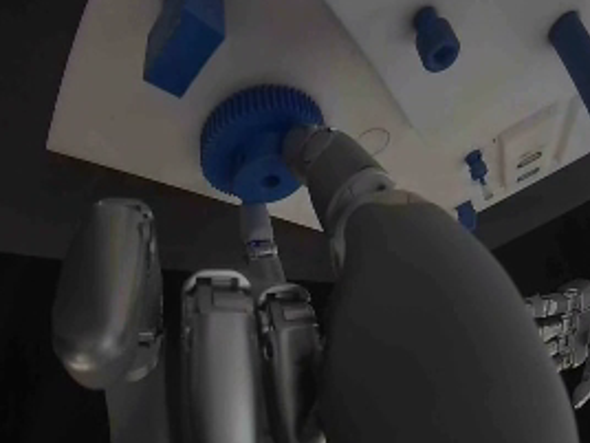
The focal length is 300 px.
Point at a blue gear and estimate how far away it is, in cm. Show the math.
Position in the image: (260, 144)
Opposite edges: (236, 196), (276, 87)
Apparent size = sqrt((276 - 236)**2 + (196 - 87)**2) = 116 px
Real size ~ 4.7 cm
Distance = focal length * real size / apparent size = 300 * 4.7 / 116 = 12.2 cm
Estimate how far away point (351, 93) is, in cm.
13.2
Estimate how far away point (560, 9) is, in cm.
8.6
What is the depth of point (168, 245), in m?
0.21
